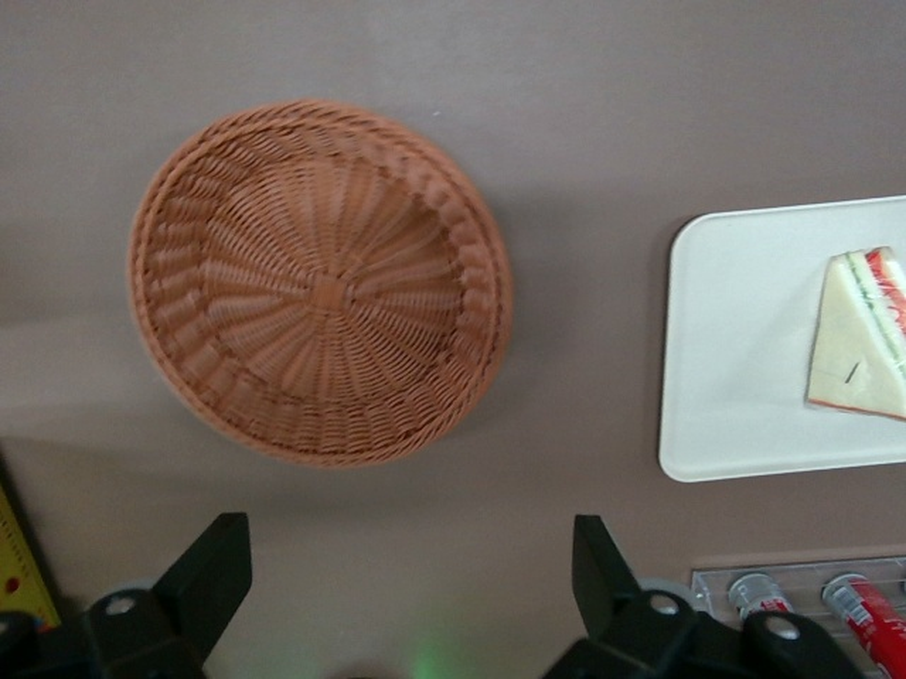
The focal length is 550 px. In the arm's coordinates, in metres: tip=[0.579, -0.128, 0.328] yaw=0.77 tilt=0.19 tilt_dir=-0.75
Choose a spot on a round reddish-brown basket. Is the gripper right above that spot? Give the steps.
Round reddish-brown basket: at (319, 283)
Spot straight below the gripper: (435, 277)
Gap right in the picture ≈ -0.098 m
Gap up in the picture ≈ -0.004 m
Picture right, in the arm's axes = (cos(yaw), sin(yaw)) = (cos(0.77), sin(0.77)) = (0.718, 0.696)
Picture up, in the arm's axes = (-sin(yaw), cos(yaw)) = (-0.696, 0.718)
Move = gap right × picture right + gap up × picture up = -0.098 × (0.718, 0.696) + (-0.004) × (-0.696, 0.718) = (-0.068, -0.071) m
Target = tip + move = (0.579, -0.128) + (-0.068, -0.071) = (0.511, -0.199) m
Length of the move = √((-0.068)² + (-0.071)²) = 0.098 m
Lined up (within 0.02 m)? 0.098 ≥ 0.02, so no
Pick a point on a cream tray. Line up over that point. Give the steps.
Cream tray: at (736, 355)
Spot straight below the gripper: (435, 277)
Gap right in the picture ≈ 0.276 m
Gap up in the picture ≈ -0.081 m
Picture right, in the arm's axes = (cos(yaw), sin(yaw)) = (cos(0.77), sin(0.77)) = (0.718, 0.696)
Picture up, in the arm's axes = (-sin(yaw), cos(yaw)) = (-0.696, 0.718)
Move = gap right × picture right + gap up × picture up = 0.276 × (0.718, 0.696) + (-0.081) × (-0.696, 0.718) = (0.255, 0.134) m
Target = tip + move = (0.579, -0.128) + (0.255, 0.134) = (0.834, 0.006) m
Length of the move = √(0.255² + 0.134²) = 0.288 m
Already lined up (within 0.02 m)? 0.288 ≥ 0.02, so no
